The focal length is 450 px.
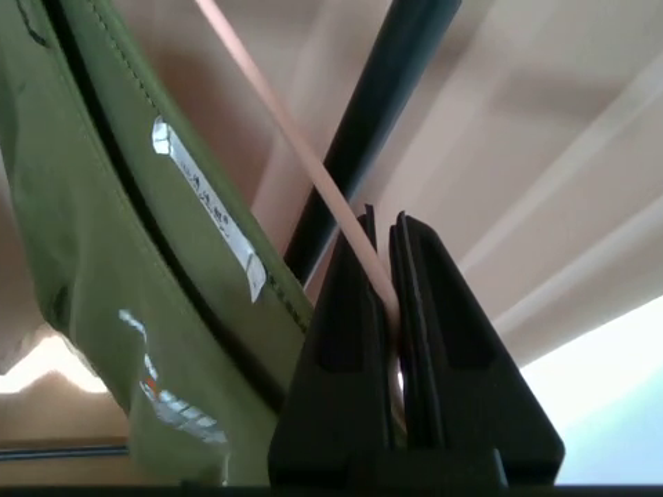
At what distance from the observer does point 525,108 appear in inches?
19.16

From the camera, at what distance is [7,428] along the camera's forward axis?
2.725ft

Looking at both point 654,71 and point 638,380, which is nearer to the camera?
point 654,71

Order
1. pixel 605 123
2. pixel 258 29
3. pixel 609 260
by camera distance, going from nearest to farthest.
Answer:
pixel 258 29
pixel 605 123
pixel 609 260

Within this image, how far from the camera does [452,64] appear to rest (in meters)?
0.44

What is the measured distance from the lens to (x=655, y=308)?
0.72m

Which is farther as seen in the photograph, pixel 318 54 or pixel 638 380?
pixel 638 380

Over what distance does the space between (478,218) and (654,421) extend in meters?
0.50

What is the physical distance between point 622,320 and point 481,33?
0.62m

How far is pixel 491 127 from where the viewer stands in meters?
0.51

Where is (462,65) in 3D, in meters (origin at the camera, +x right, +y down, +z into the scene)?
(0.131, -0.183, 0.440)

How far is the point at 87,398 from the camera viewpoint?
90.1 centimetres

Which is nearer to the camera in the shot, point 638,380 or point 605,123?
point 605,123

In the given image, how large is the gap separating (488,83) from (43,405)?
0.95 m

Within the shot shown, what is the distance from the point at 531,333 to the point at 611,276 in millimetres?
255

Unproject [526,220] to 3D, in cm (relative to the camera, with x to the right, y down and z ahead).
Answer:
(28.4, -4.1, 63.3)

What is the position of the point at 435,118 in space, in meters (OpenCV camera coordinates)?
(0.118, -0.147, 0.498)

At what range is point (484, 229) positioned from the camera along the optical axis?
25.99 inches

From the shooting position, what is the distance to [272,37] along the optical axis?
14.97 inches

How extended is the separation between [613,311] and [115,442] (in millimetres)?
967

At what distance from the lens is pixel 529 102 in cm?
48.2

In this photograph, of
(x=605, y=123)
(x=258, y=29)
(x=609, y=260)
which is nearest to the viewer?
(x=258, y=29)

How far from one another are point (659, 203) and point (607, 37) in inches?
10.75
